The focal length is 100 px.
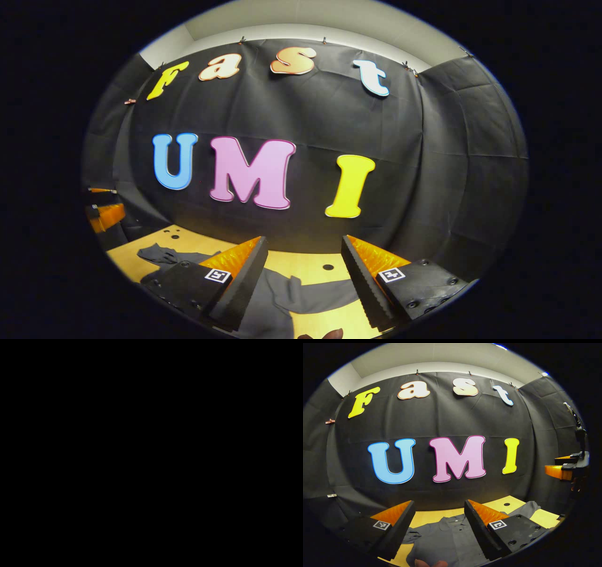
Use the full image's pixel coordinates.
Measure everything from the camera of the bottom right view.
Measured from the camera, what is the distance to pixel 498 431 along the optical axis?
2.118 ft

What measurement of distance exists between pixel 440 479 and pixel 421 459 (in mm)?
194

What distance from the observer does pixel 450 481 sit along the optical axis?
634mm

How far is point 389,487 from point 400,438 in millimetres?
394

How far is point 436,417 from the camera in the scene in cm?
58.3

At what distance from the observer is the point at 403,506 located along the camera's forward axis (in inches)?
4.35

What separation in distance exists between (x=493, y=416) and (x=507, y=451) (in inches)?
12.18

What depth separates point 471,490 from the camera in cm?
67.8

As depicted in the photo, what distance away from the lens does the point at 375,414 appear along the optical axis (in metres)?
0.478

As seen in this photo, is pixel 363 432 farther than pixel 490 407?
No

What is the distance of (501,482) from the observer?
0.706 metres

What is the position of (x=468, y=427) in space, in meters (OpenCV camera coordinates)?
(0.110, -0.200, 0.623)

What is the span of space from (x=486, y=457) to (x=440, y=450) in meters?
0.309

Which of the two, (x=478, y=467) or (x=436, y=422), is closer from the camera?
(x=436, y=422)

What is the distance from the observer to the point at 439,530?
1.422 ft

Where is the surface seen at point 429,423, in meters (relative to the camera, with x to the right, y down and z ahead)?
(-0.138, -0.225, 0.576)

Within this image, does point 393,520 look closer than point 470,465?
Yes
